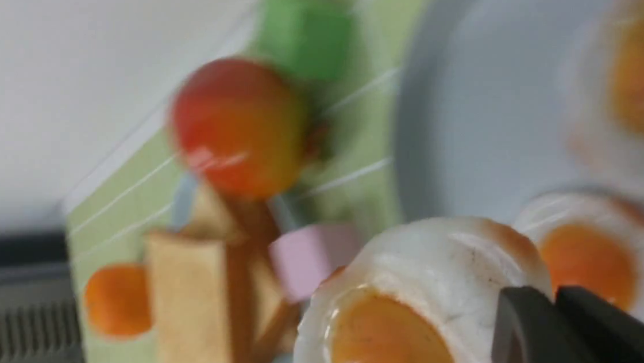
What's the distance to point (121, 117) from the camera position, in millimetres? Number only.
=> 543
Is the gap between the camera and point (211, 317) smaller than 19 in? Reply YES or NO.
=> YES
